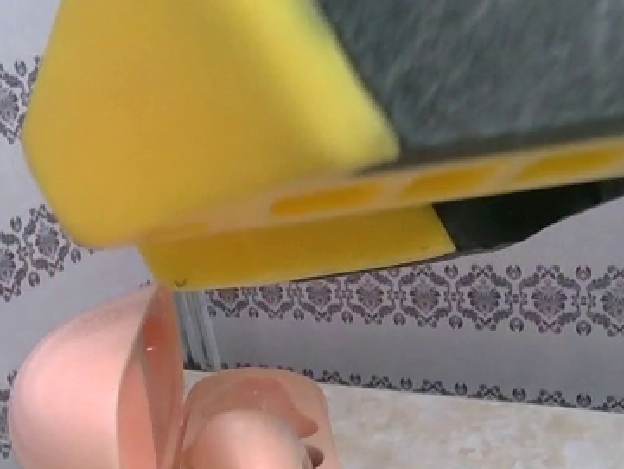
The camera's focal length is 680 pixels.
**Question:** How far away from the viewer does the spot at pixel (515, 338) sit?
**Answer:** 681 mm.

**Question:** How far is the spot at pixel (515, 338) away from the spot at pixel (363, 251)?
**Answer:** 584 mm.

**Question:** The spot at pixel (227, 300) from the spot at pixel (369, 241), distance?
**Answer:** 691 mm.

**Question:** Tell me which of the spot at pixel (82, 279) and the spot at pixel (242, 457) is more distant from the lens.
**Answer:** The spot at pixel (82, 279).

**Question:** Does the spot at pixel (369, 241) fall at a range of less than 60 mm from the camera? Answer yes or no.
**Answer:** No.

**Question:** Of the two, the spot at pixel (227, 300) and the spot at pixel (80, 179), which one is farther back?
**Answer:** The spot at pixel (227, 300).

